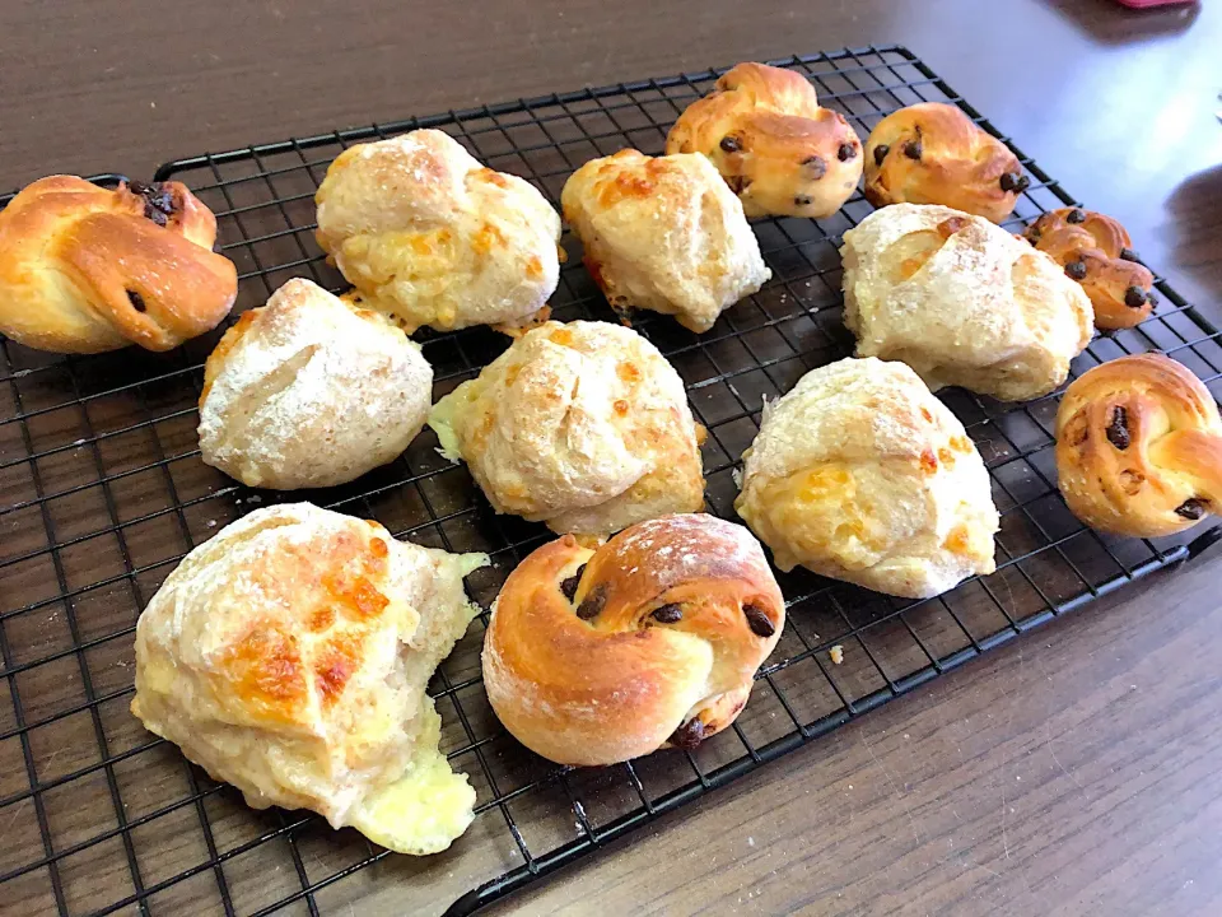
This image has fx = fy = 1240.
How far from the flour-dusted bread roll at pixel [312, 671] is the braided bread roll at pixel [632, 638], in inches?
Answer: My estimate is 2.9 in.
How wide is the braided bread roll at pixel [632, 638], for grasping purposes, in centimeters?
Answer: roughly 7.4 cm
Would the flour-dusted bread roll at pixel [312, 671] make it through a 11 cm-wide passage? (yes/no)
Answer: yes
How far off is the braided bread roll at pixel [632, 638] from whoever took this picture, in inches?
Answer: Its depth is about 11.6 in.
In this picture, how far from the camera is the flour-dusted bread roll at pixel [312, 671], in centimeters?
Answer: Approximately 28.2 cm.
